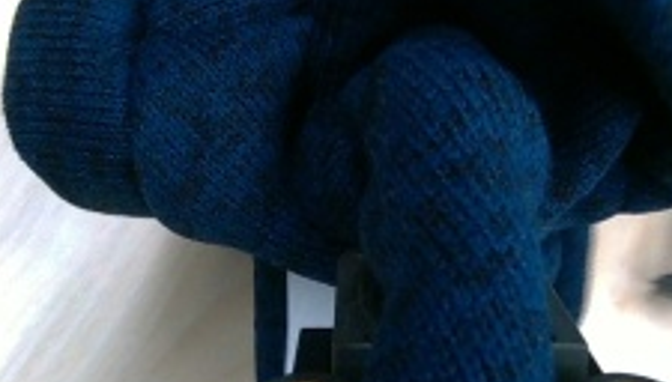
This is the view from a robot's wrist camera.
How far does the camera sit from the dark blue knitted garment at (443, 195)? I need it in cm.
The range from the camera to the dark blue knitted garment at (443, 195) is 7.4 cm.
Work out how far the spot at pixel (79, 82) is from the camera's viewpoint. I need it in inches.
The distance from the camera to the spot at pixel (79, 82) is 3.9 in.
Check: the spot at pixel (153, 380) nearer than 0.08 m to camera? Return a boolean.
false
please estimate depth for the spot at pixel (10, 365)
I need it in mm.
The spot at pixel (10, 365) appears at a camera distance of 175 mm.
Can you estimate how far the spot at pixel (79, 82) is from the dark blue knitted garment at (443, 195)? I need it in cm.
The dark blue knitted garment at (443, 195) and the spot at pixel (79, 82) sit about 5.9 cm from each other.
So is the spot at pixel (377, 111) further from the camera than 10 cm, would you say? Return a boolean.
false
